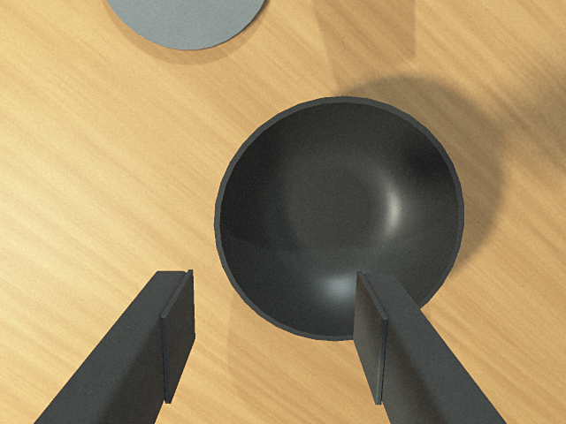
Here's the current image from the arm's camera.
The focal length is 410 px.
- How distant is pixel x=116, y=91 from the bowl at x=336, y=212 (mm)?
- 149 mm
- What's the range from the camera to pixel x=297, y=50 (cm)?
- 24.0 cm
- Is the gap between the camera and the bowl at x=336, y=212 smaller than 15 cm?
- no
